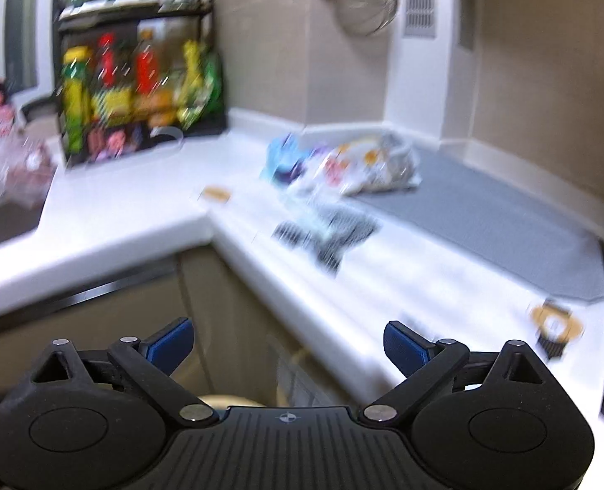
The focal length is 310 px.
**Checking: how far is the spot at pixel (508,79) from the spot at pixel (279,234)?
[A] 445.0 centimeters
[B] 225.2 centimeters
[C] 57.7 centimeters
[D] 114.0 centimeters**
C

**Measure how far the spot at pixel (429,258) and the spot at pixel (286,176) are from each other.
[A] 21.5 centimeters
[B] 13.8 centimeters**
A

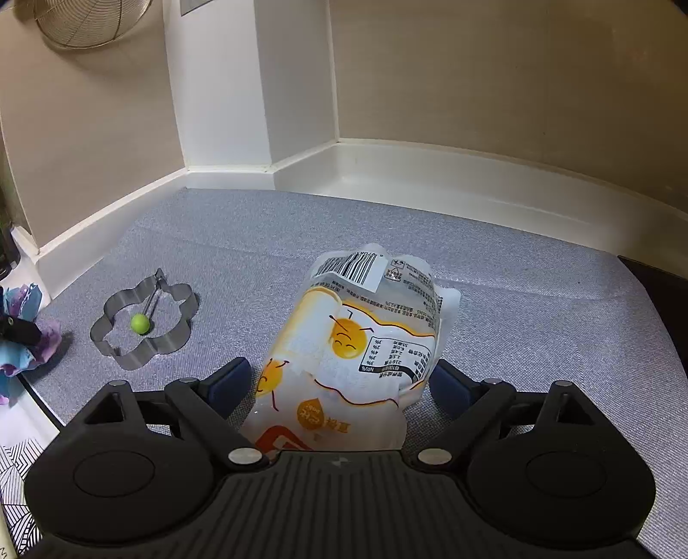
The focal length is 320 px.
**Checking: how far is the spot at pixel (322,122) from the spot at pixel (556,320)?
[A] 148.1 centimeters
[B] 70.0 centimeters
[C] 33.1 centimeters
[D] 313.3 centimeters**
C

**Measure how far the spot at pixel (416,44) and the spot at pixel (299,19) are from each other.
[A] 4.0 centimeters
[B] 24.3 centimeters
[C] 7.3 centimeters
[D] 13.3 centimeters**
D

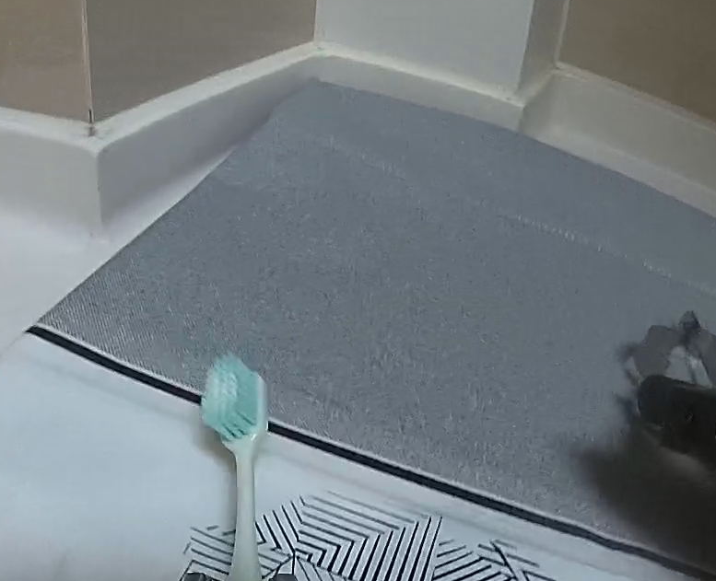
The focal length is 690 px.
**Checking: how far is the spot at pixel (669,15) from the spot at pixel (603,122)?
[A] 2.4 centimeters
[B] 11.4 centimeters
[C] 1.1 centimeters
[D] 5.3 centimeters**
B

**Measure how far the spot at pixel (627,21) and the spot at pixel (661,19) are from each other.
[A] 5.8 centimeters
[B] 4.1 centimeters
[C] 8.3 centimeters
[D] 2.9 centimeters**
D

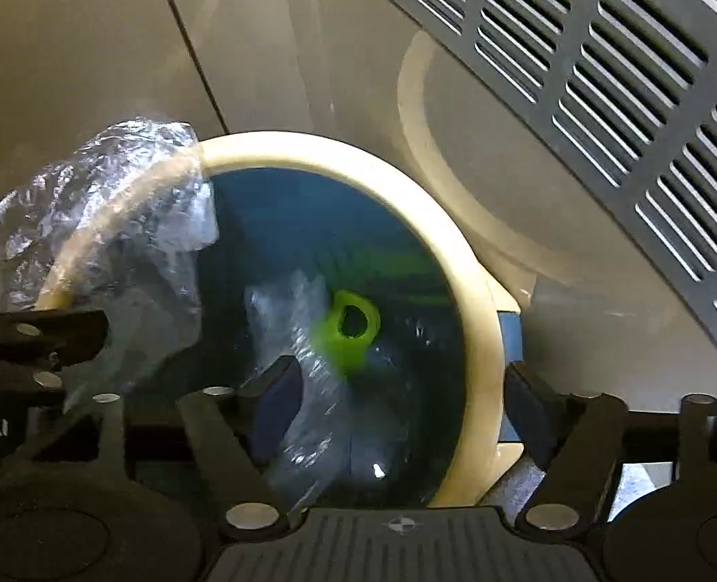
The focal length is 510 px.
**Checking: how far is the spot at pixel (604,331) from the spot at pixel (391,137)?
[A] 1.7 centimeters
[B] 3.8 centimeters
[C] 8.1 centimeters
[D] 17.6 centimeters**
D

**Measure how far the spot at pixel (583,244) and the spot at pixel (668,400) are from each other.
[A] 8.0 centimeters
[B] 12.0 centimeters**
A

